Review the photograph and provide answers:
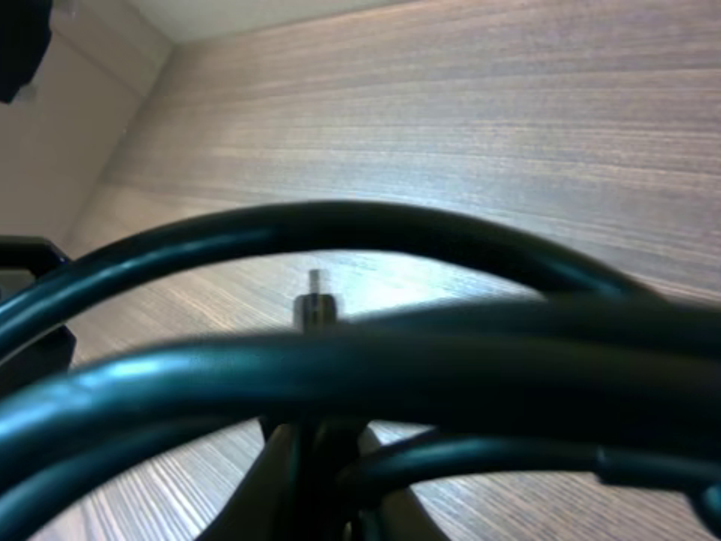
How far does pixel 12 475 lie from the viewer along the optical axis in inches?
1.82

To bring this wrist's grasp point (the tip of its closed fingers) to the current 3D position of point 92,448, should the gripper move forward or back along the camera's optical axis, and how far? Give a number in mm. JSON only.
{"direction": "back", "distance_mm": 49}

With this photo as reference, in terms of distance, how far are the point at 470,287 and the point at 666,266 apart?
11.0cm

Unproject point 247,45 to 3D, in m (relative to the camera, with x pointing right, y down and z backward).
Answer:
(-0.162, -0.320, -0.682)

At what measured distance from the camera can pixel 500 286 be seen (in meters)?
0.322

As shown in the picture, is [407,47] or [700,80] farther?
[407,47]

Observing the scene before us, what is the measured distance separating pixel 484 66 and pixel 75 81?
0.672 meters

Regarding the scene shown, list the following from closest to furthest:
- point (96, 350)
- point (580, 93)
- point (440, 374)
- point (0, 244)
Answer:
1. point (440, 374)
2. point (0, 244)
3. point (580, 93)
4. point (96, 350)

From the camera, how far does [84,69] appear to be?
0.757m

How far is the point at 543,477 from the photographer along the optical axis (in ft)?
0.875

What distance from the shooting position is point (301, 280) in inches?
16.89

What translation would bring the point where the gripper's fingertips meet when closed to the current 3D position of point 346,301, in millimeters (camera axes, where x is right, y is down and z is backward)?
(-5, -10, -297)

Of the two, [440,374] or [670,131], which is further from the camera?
[670,131]

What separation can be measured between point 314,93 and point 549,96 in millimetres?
265

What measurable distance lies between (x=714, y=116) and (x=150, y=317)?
534 millimetres

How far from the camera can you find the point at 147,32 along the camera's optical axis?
2.656ft

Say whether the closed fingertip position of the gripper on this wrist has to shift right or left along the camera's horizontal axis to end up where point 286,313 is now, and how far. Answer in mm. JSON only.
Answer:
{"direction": "left", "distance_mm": 59}

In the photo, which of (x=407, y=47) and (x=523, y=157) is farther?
(x=407, y=47)

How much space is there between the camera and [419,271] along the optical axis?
1.189 ft

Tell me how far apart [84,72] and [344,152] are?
0.564 meters

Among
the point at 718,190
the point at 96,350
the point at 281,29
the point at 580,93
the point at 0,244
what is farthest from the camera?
the point at 281,29

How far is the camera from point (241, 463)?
38.7 centimetres

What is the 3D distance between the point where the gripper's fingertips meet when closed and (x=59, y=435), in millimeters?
58

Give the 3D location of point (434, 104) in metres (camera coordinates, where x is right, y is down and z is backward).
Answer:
(0.063, -0.142, -0.421)

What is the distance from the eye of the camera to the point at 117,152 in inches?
32.04

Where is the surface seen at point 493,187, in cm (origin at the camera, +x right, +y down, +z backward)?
(9.5, -6.0, -35.6)

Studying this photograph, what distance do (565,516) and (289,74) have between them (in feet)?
1.721
